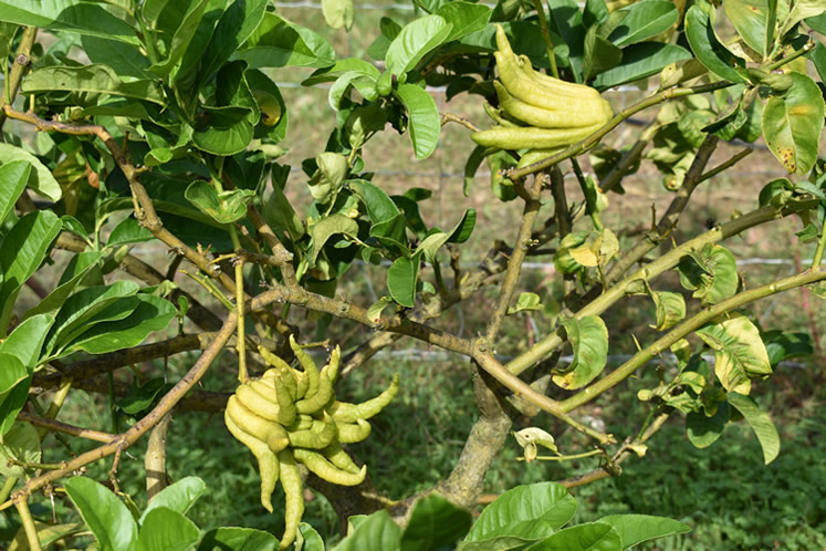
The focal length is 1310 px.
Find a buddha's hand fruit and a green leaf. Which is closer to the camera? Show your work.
Buddha's hand fruit: pixel (540, 106), depth ~ 138.7 cm
Green leaf: pixel (91, 83), depth ~ 125.3 cm
Depths: 125.3 < 138.7
Answer: green leaf
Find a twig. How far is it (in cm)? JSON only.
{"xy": [65, 428], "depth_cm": 131.4}
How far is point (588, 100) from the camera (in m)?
1.398
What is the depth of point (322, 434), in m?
1.282
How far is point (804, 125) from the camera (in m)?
1.310
